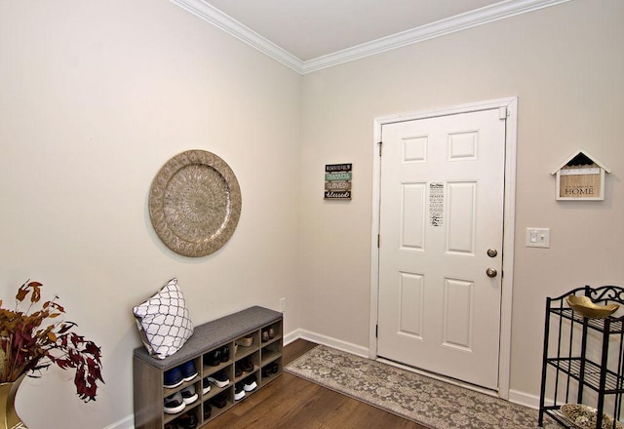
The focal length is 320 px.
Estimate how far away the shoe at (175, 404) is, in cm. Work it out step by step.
Edge pixels: (163, 404), (185, 404)
Real span parallel to the image plane ≈ 12.6 cm
Apparent span = 185 − 163 = 22 px
Distance from the camera = focal length × real span / apparent span = 320 × 12.6 / 22 = 183.3 cm
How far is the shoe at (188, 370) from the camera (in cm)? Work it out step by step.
Edge pixels: (185, 362), (191, 380)
Real span parallel to the image plane ≈ 11.0 cm
Apparent span = √((191 − 185)² + (380 − 362)²) = 19 px
Distance from the camera = focal length × real span / apparent span = 320 × 11.0 / 19 = 185.3 cm
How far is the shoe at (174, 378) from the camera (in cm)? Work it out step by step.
Edge pixels: (173, 367), (173, 388)
Real span parallel to the image plane ≈ 11.5 cm
Apparent span = 388 − 367 = 21 px
Distance from the camera = focal length × real span / apparent span = 320 × 11.5 / 21 = 175.2 cm
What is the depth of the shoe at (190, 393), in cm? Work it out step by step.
Edge pixels: (186, 387), (193, 403)
Real span parallel to the image plane ≈ 10.4 cm
Apparent span = √((193 − 186)² + (403 − 387)²) = 17 px
Distance from the camera = focal length × real span / apparent span = 320 × 10.4 / 17 = 195.8 cm
